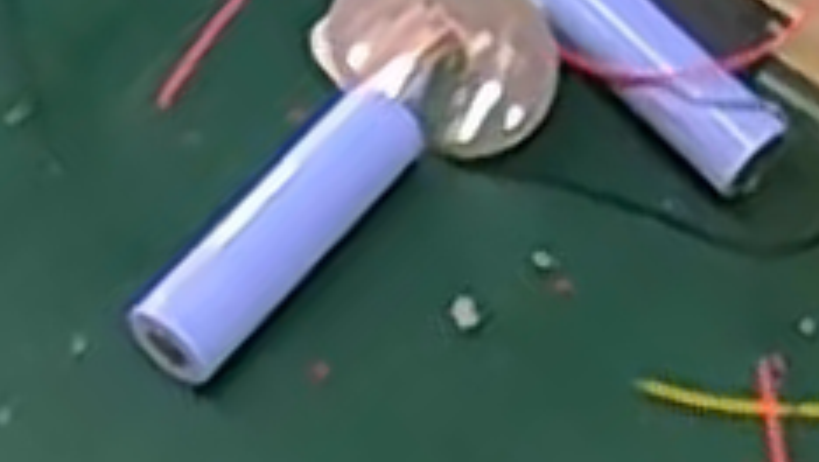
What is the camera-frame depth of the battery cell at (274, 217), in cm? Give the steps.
Opposite edges: (408, 106), (152, 362)
Physical size across the line of sight ≈ 6.7 cm
Size in the image = √((408 - 152)² + (362 - 106)²) = 362 px
Focal length ≈ 2270 px
Distance from the camera = focal length × physical size / size in the image = 2270 × 6.7 / 362 = 42.0 cm
